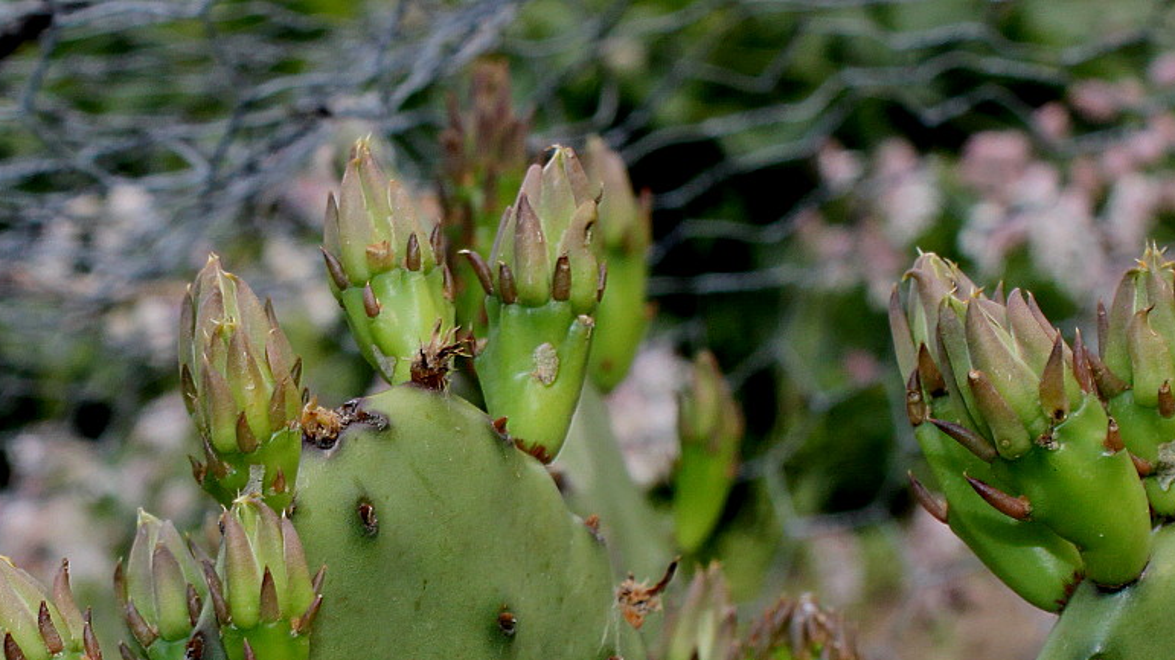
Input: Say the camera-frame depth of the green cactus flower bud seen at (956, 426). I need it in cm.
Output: 32.4 centimetres
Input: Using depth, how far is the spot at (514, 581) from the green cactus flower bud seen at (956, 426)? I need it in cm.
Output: 8.3 centimetres
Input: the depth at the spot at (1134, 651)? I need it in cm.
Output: 32.8 centimetres
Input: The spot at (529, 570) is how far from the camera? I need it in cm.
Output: 35.1 centimetres
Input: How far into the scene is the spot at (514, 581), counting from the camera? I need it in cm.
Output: 34.7 centimetres
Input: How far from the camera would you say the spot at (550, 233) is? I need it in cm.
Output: 35.9 centimetres
